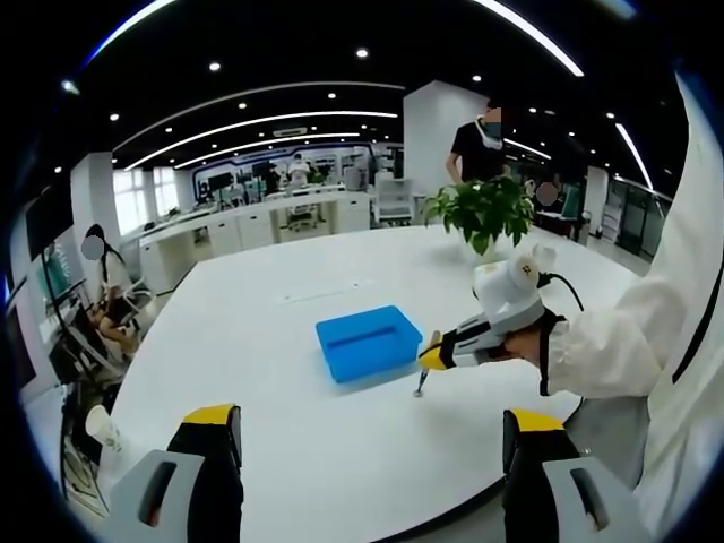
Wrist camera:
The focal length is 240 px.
The camera is separated from the potted plant seen at column 483, row 213 by 62.8 centimeters.
Seen from the camera, the standing person seen at column 481, row 141 lies at a depth of 126.1 centimeters.
Seen from the camera, point column 385, row 255 lies at a depth of 90.1 centimeters.
In camera coordinates, point column 502, row 146 has a depth of 123.1 centimeters.
